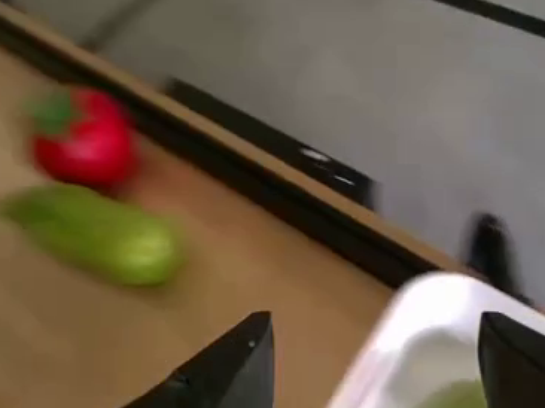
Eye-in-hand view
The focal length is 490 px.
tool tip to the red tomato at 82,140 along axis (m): 0.218
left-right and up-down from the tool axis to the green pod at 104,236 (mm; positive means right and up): [-144, -32]
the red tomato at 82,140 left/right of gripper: left
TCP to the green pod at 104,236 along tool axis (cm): 17.5
